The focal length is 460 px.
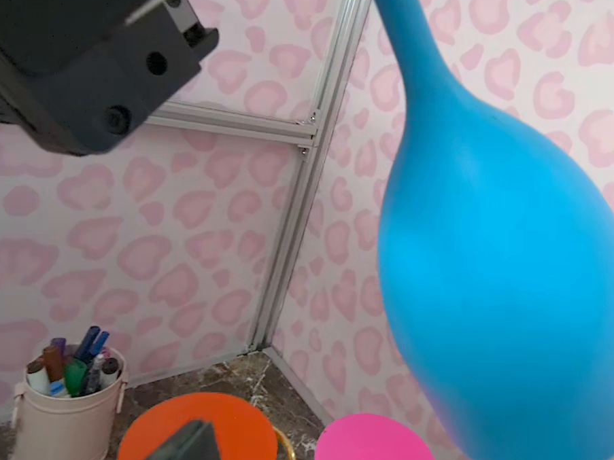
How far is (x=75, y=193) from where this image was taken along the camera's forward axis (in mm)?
702

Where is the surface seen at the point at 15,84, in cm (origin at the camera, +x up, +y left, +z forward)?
(3.3, 6.4, 12.6)

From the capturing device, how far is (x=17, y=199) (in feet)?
2.208

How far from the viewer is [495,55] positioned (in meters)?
0.566

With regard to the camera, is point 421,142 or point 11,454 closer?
point 421,142

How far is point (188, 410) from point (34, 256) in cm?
49.2

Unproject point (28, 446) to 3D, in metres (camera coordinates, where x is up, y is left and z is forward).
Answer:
(-0.218, 0.288, 0.633)

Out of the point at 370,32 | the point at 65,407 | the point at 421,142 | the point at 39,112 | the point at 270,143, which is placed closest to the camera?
the point at 421,142

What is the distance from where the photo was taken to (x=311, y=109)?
81.5 centimetres

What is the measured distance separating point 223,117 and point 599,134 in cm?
52.1

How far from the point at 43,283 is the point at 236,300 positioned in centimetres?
29.3

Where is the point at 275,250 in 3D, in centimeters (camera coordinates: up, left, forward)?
(-3.3, 4.7, 90.9)

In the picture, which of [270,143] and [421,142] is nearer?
[421,142]

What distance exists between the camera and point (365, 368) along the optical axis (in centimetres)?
77.1

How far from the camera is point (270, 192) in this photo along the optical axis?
855mm

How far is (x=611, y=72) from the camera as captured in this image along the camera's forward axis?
44.6cm

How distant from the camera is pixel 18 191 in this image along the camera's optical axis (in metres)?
0.669

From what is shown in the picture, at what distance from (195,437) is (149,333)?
2.631ft

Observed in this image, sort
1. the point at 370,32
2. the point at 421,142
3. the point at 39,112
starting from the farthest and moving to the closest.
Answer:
the point at 370,32 > the point at 39,112 > the point at 421,142

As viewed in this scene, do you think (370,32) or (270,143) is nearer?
(370,32)

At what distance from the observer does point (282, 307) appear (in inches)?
37.44

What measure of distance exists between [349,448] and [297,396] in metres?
0.565

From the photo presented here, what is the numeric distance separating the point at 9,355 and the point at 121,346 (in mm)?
135
